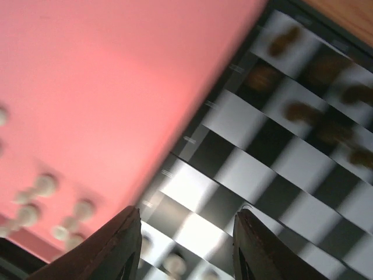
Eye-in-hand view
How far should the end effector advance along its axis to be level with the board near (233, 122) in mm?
Looks like 93mm.
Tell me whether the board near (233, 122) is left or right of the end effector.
Right, no doubt.
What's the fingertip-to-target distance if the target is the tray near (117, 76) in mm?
138mm from the fingertips.
